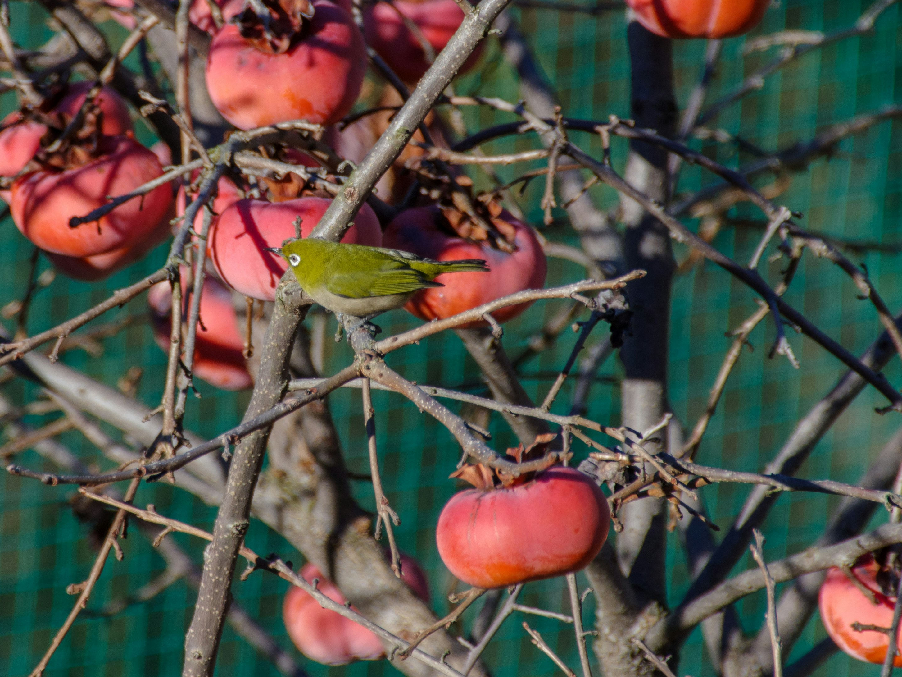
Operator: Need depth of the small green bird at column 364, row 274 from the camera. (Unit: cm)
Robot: 78.6 centimetres.
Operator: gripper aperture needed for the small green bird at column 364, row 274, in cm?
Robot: 3.4 centimetres.
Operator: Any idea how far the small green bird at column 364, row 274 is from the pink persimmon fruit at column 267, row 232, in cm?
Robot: 5.9 centimetres.
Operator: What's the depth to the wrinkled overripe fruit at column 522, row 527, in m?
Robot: 0.724 metres.
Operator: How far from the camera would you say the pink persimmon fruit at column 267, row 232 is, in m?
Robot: 0.759 metres.
